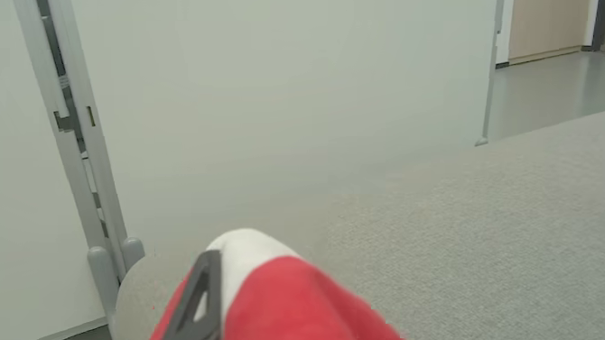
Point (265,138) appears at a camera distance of ninety-two centimetres.
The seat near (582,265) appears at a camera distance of forty-two centimetres.
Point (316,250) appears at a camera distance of forty-seven centimetres.
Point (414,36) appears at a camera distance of one hundred six centimetres.
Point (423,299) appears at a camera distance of thirty-eight centimetres.
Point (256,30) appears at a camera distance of eighty-six centimetres.
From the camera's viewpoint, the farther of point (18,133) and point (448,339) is point (18,133).
